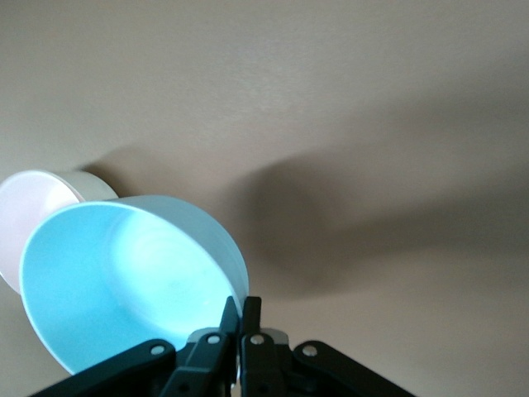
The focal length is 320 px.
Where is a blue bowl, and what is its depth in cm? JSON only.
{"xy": [126, 272], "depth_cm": 19.8}
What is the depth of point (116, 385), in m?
0.094
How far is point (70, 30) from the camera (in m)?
0.284
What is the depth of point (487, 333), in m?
0.242
